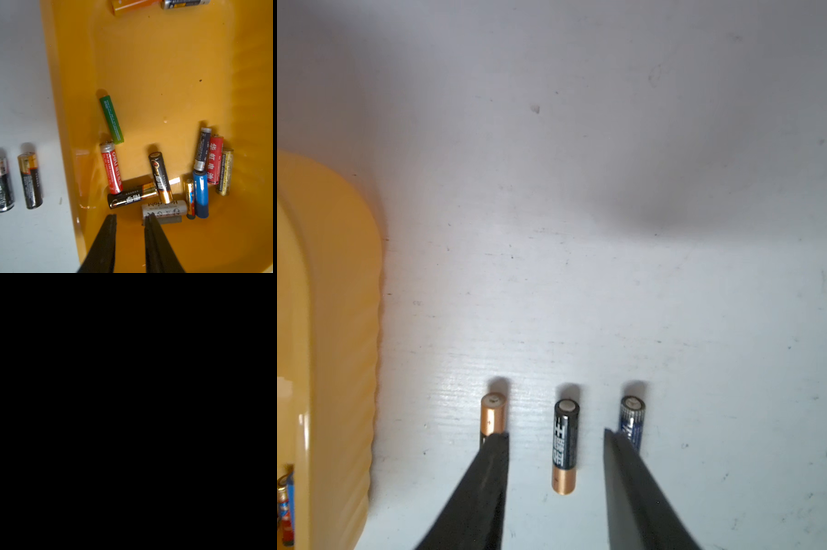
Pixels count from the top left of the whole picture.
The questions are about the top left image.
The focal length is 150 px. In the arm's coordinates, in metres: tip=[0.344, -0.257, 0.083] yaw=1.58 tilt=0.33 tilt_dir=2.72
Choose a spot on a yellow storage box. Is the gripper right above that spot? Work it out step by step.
Yellow storage box: at (270, 165)
Spot straight below the gripper: (123, 174)
Offset right in the image ≈ 0.123 m
Offset up in the image ≈ 0.018 m
Image right, in the arm's axes = (cos(yaw), sin(yaw)) = (cos(1.58), sin(1.58)) = (-0.009, 1.000)
Image up, in the arm's axes = (-sin(yaw), cos(yaw)) = (-1.000, -0.009)
Move = offset right * image right + offset up * image up = 0.123 * (-0.009, 1.000) + 0.018 * (-1.000, -0.009) = (-0.019, 0.123) m
Target = tip + move = (0.344, -0.257) + (-0.019, 0.123) = (0.325, -0.134) m
Distance to move = sqrt((-0.019)^2 + 0.123^2) = 0.124 m
Lined up (within 0.02 m)? 0.124 >= 0.02, so no
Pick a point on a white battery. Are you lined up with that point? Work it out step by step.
White battery: at (166, 209)
Spot straight below the gripper: (123, 174)
Offset right in the image ≈ 0.043 m
Offset up in the image ≈ -0.032 m
Image right, in the arm's axes = (cos(yaw), sin(yaw)) = (cos(1.58), sin(1.58)) = (-0.009, 1.000)
Image up, in the arm's axes = (-sin(yaw), cos(yaw)) = (-1.000, -0.009)
Move = offset right * image right + offset up * image up = 0.043 * (-0.009, 1.000) + (-0.032) * (-1.000, -0.009) = (0.032, 0.043) m
Target = tip + move = (0.344, -0.257) + (0.032, 0.043) = (0.376, -0.214) m
Distance to move = sqrt(0.032^2 + 0.043^2) = 0.054 m
Lined up (within 0.02 m)? 0.054 >= 0.02, so no
